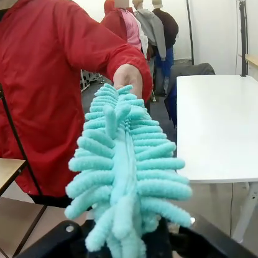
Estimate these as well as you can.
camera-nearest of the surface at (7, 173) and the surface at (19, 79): The surface at (7, 173)
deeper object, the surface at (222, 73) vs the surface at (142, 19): The surface at (222, 73)
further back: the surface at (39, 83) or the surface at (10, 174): The surface at (39, 83)
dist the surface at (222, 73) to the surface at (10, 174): 3700 mm
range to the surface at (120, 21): 2118 mm
